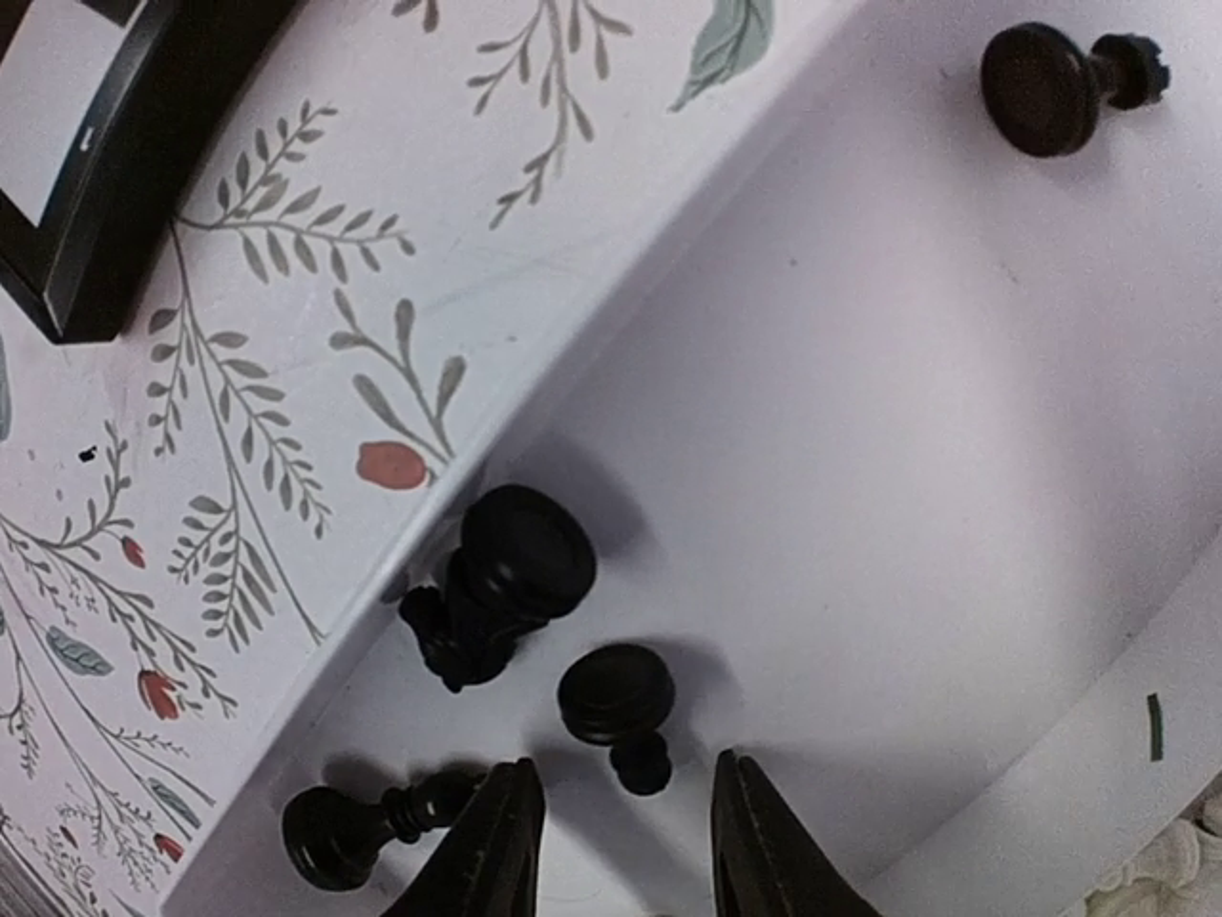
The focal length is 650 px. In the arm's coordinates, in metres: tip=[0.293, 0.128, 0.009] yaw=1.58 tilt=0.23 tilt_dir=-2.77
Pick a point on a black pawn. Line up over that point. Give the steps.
Black pawn: at (617, 692)
Going straight down, the gripper lands at: (622, 787)
Error right in the image: about 0.000 m
Error up in the image: about 0.021 m
Image right, in the arm's axes = (cos(yaw), sin(yaw)) = (cos(1.58), sin(1.58)) = (-0.009, 1.000)
Image up, in the arm's axes = (-sin(yaw), cos(yaw)) = (-1.000, -0.009)
Move = error right * image right + error up * image up = 0.000 * (-0.009, 1.000) + 0.021 * (-1.000, -0.009) = (-0.021, 0.000) m
New position = tip + move = (0.293, 0.128) + (-0.021, 0.000) = (0.272, 0.128) m
Distance to move = sqrt((-0.021)^2 + 0.000^2) = 0.021 m
Lined up before the move (within 0.02 m)? 0.021 >= 0.02, so no
